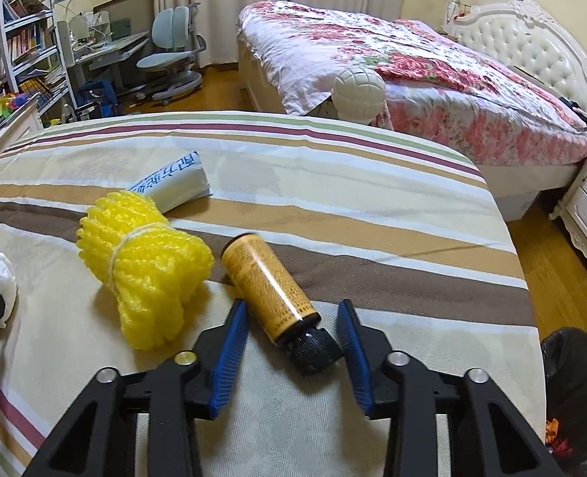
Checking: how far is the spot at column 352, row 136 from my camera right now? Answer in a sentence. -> The scene depth at the spot at column 352, row 136 is 9.2 inches.
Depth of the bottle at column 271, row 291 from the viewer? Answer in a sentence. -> The image puts the bottle at column 271, row 291 at a depth of 4.4 inches.
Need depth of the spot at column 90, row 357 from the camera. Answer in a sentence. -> The spot at column 90, row 357 sits 3.9 inches from the camera.
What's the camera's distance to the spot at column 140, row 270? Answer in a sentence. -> The image puts the spot at column 140, row 270 at a depth of 3.5 inches.
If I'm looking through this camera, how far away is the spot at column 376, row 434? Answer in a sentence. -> The image puts the spot at column 376, row 434 at a depth of 3.5 inches.
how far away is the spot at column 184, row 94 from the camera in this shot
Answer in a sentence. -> The distance from the camera to the spot at column 184, row 94 is 72.6 inches.
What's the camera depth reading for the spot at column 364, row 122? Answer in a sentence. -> The camera is separated from the spot at column 364, row 122 by 16.6 inches.
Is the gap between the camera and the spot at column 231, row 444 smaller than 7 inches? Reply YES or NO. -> YES
